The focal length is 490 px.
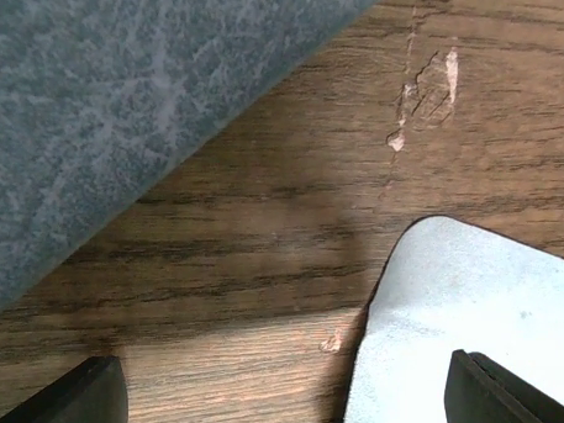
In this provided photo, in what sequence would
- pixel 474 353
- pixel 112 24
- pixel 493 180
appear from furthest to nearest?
pixel 493 180, pixel 474 353, pixel 112 24

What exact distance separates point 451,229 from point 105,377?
0.079m

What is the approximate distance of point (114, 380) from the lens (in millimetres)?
90

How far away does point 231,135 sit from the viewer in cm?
9.1

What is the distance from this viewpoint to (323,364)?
11.2cm

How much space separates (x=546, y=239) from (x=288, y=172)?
7.2 cm

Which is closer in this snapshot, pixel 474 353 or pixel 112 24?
pixel 112 24

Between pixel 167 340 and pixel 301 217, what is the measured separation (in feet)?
0.123

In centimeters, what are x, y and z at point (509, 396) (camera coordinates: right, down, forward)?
(3.5, 2.8, 7.3)

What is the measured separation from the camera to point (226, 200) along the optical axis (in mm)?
94

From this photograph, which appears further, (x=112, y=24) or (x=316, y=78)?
(x=316, y=78)

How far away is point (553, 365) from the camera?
0.136 meters

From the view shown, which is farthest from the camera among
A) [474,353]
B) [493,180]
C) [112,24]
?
[493,180]

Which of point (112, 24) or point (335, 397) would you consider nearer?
point (112, 24)

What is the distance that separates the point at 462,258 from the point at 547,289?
0.100 feet

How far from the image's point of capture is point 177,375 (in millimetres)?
102

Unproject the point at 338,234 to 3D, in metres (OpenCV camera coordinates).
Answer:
(0.012, 0.005, 0.103)

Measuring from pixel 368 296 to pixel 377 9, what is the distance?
0.061 m

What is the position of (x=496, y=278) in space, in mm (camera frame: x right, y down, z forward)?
(53, 17, 120)

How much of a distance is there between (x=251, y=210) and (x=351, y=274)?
0.028m

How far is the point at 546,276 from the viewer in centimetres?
12.5

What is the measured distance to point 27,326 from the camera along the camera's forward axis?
0.090 meters

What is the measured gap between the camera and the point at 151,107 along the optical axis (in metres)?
0.052
